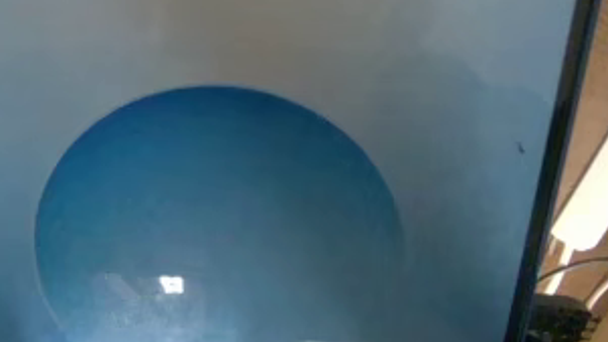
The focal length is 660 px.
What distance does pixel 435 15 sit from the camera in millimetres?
69

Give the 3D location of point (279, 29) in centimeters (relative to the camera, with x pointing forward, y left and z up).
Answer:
(6.8, 0.3, 1.5)

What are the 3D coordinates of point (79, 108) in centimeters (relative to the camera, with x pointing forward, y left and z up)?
(7.0, 2.5, 0.7)

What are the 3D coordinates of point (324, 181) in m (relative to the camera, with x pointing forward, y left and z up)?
(0.076, -0.002, -0.001)

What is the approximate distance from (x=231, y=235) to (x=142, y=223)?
1.1 cm

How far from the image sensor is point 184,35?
0.068m

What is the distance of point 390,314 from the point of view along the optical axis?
8.3 cm

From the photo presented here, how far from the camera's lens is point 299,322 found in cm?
8.3

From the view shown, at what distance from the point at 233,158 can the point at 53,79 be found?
2.2cm

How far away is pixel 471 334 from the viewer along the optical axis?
0.085 m

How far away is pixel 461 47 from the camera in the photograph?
7.0cm

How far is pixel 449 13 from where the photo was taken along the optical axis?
0.069 metres

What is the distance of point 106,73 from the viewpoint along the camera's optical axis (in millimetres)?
69

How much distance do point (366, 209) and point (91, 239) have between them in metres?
0.033

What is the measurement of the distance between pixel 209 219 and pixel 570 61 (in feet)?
0.141

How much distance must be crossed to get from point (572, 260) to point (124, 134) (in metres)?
0.663

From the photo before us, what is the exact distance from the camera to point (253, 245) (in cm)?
7.9
